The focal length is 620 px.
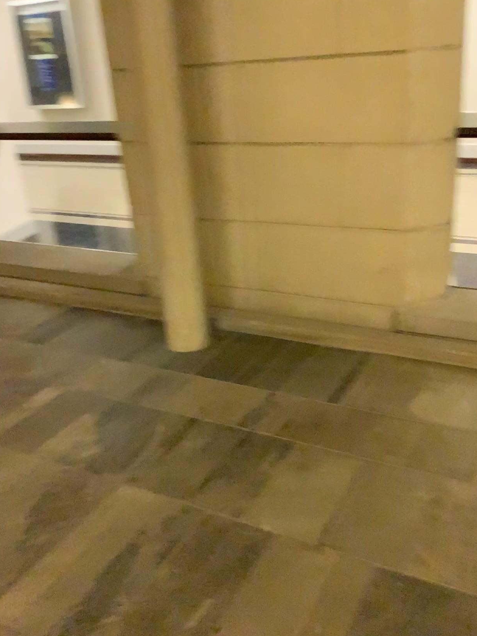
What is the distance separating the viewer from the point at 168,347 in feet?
10.3

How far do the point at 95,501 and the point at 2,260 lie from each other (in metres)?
2.89

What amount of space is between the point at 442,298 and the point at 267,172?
1.10m

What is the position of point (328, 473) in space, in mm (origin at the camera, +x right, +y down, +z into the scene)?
(313, 538, 2157)

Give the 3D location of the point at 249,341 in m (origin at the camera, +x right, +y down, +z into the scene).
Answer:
(0.06, 0.12, 3.18)

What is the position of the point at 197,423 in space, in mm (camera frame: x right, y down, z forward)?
(-166, 428, 2521)

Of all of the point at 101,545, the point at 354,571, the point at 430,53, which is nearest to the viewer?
the point at 354,571

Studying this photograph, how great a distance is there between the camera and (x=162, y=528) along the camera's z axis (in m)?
1.97

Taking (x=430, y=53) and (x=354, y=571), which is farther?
(x=430, y=53)

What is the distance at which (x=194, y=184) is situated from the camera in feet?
11.2

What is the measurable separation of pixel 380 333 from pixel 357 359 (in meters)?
0.25

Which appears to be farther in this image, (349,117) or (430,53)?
(349,117)

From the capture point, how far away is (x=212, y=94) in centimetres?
318

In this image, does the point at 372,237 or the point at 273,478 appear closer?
the point at 273,478

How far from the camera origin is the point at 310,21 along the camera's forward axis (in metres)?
2.77

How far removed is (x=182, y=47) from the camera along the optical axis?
124 inches

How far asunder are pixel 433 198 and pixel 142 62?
1440 mm

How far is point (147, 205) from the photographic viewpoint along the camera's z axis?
3658 millimetres

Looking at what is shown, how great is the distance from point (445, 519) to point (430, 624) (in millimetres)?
394

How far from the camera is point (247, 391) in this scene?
8.92 ft

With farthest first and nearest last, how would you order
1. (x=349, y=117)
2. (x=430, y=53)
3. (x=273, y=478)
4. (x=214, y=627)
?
(x=349, y=117) → (x=430, y=53) → (x=273, y=478) → (x=214, y=627)

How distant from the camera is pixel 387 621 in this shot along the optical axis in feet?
5.21

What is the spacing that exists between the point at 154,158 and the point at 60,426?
126cm
